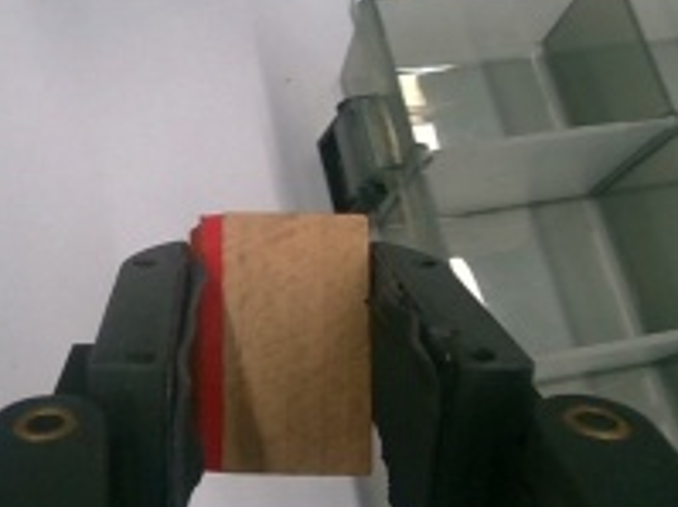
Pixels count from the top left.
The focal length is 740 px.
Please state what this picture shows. The picture shows a dark gripper grasping a tan and red block beside a transparent compartmented container on a pale surface.
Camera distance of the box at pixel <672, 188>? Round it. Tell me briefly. Around 19 centimeters.
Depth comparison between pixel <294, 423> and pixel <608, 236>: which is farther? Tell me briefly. Pixel <608, 236> is further.
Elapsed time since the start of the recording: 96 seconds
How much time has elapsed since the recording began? The elapsed time is 96 seconds.
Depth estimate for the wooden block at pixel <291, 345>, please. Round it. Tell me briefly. About 8 centimeters.
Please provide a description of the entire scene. Two dark gripper fingers hold a block with a wooden-looking face and a red side above a pale surface. To the right is a clear, transparent container divided into compartments, with a dark piece attached to its edge.
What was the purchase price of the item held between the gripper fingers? The photo cannot show its price.
